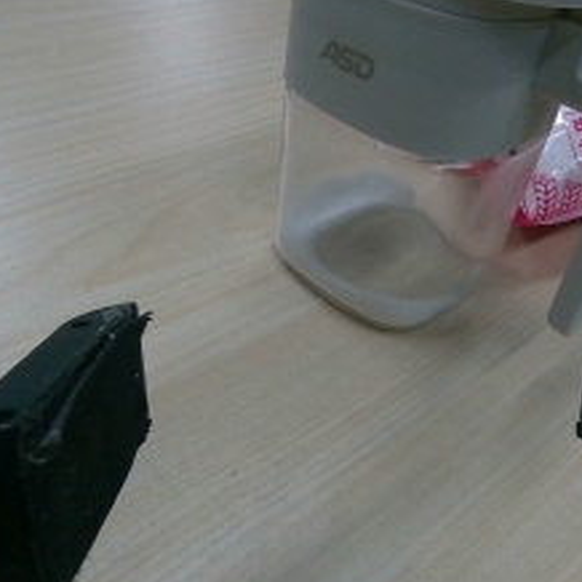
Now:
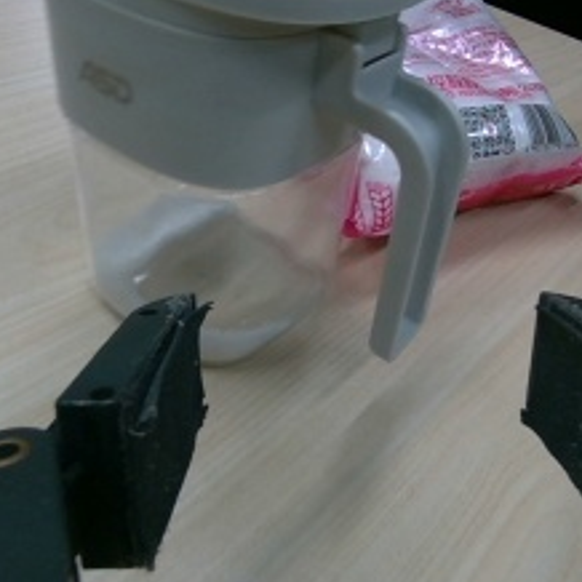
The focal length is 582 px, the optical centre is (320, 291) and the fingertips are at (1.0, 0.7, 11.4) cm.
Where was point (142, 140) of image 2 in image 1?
[374, 111]
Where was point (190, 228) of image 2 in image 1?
[373, 202]
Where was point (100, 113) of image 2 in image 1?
[335, 88]
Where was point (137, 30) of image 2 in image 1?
[392, 12]
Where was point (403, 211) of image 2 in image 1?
out of view
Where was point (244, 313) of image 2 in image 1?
[416, 284]
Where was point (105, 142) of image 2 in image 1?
[331, 115]
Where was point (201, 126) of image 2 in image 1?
[432, 101]
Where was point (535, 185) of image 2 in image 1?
out of view
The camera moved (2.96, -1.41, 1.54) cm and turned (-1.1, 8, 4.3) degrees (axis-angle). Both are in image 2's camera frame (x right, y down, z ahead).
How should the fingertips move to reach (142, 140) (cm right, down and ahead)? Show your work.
Same point in image 1: (374, 111)
Lens distortion: small
Without the rotation = (374, 111) rotated by (1.1, -8, -4.3) degrees = (279, 98)
Shift in x = 279 - 142 = 137 px
Pixels from centre = 279 - 320 = -41 px
Depth = (focal length * move right - pixels from centre * move ahead) / shift = (582 * 2.96 - (-41) * 1.54) / 137 = (1722.72 - (-63.14)) / 137 = 1785.86 / 137 = 13.0 cm
Right of the camera = (x - centre x) * depth / focal length = (142 - 320) * 13.0 / 582 = -4.0 cm
Down from the camera = (y - centre y) * depth / focal length = (140 - 291) * 13.0 / 582 = -3.4 cm
Offset = (right, down, depth) - fingertips = (-4.0, -3.4, 13.0) - (1.0, 0.7, 11.4) = (-5.0, -4.1, 1.6) cm
Between the fingers? no
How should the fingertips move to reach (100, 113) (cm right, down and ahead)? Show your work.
Same point in image 1: (335, 88)
Lens distortion: small
Without the rotation = (335, 88) rotated by (1.1, -8, -4.3) degrees = (237, 76)
Shift in x = 237 - 100 = 137 px
Pixels from centre = 237 - 320 = -83 px
Depth = (focal length * move right - pixels from centre * move ahead) / shift = (582 * 2.96 - (-83) * 1.54) / 137 = (1722.72 - (-127.82)) / 137 = 1850.54 / 137 = 13.5 cm
Right of the camera = (x - centre x) * depth / focal length = (100 - 320) * 13.5 / 582 = -5.1 cm
Down from the camera = (y - centre y) * depth / focal length = (113 - 291) * 13.5 / 582 = -4.1 cm
Offset = (right, down, depth) - fingertips = (-5.1, -4.1, 13.5) - (1.0, 0.7, 11.4) = (-6.1, -4.8, 2.1) cm
Between the fingers? no
